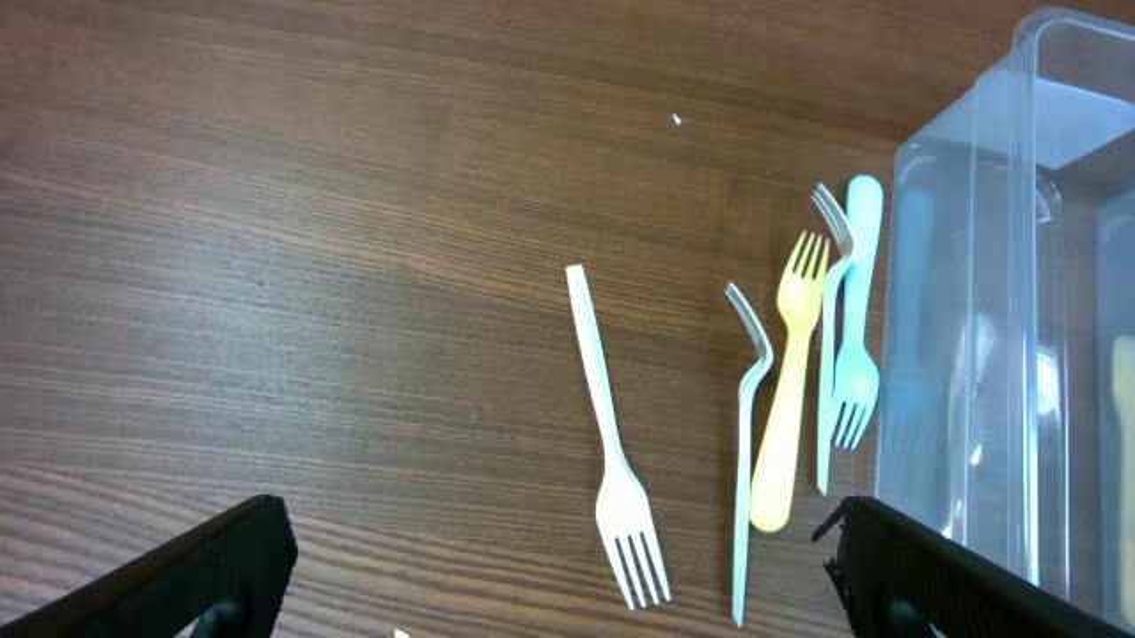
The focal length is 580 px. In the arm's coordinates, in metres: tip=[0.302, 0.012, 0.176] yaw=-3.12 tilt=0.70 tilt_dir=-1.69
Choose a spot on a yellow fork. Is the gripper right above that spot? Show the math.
Yellow fork: pixel (790, 390)
Where the gripper would land: (517, 481)
Gap right in the image ≈ 0.140 m
Gap up in the image ≈ 0.047 m
Image right, in the arm's axes = (cos(yaw), sin(yaw)) = (cos(-3.12), sin(-3.12)) = (-1.000, -0.022)
Image up, in the arm's axes = (-sin(yaw), cos(yaw)) = (0.022, -1.000)
Move = gap right × image right + gap up × image up = 0.140 × (-1.000, -0.022) + 0.047 × (0.022, -1.000) = (-0.139, -0.050) m
New position = tip + move = (0.302, 0.012) + (-0.139, -0.050) = (0.163, -0.038) m
Length of the move = √((-0.139)² + (-0.050)²) = 0.148 m
Lined up (within 0.02 m)? 0.148 ≥ 0.02, so no
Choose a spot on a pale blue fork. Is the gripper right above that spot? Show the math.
Pale blue fork: pixel (743, 490)
Where the gripper would land: (517, 481)
Gap right in the image ≈ 0.113 m
Gap up in the image ≈ -0.003 m
Image right, in the arm's axes = (cos(yaw), sin(yaw)) = (cos(-3.12), sin(-3.12)) = (-1.000, -0.022)
Image up, in the arm's axes = (-sin(yaw), cos(yaw)) = (0.022, -1.000)
Move = gap right × image right + gap up × image up = 0.113 × (-1.000, -0.022) + (-0.003) × (0.022, -1.000) = (-0.113, 0.001) m
New position = tip + move = (0.302, 0.012) + (-0.113, 0.001) = (0.189, 0.013) m
Length of the move = √((-0.113)² + 0.001²) = 0.113 m
Lined up (within 0.02 m)? 0.113 ≥ 0.02, so no
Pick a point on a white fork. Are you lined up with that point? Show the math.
White fork: pixel (612, 445)
Where the gripper would land: (517, 481)
Gap right in the image ≈ 0.046 m
Gap up in the image ≈ 0.017 m
Image right, in the arm's axes = (cos(yaw), sin(yaw)) = (cos(-3.12), sin(-3.12)) = (-1.000, -0.022)
Image up, in the arm's axes = (-sin(yaw), cos(yaw)) = (0.022, -1.000)
Move = gap right × image right + gap up × image up = 0.046 × (-1.000, -0.022) + 0.017 × (0.022, -1.000) = (-0.046, -0.018) m
New position = tip + move = (0.302, 0.012) + (-0.046, -0.018) = (0.256, -0.006) m
Length of the move = √((-0.046)² + (-0.018)²) = 0.049 m
Lined up (within 0.02 m)? 0.049 ≥ 0.02, so no
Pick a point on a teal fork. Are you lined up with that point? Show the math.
Teal fork: pixel (855, 337)
Where the gripper would land: (517, 481)
Gap right in the image ≈ 0.182 m
Gap up in the image ≈ 0.077 m
Image right, in the arm's axes = (cos(yaw), sin(yaw)) = (cos(-3.12), sin(-3.12)) = (-1.000, -0.022)
Image up, in the arm's axes = (-sin(yaw), cos(yaw)) = (0.022, -1.000)
Move = gap right × image right + gap up × image up = 0.182 × (-1.000, -0.022) + 0.077 × (0.022, -1.000) = (-0.180, -0.081) m
New position = tip + move = (0.302, 0.012) + (-0.180, -0.081) = (0.122, -0.069) m
Length of the move = √((-0.180)² + (-0.081)²) = 0.197 m
Lined up (within 0.02 m)? 0.197 ≥ 0.02, so no
